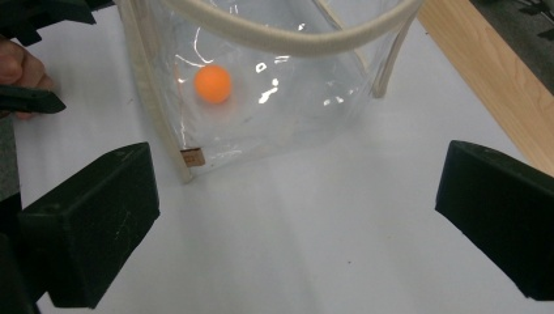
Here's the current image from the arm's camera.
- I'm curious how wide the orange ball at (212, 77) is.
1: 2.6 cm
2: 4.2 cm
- 2
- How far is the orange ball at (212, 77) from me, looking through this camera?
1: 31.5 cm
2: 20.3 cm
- 1
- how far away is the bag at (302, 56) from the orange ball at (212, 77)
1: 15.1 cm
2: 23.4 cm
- 2
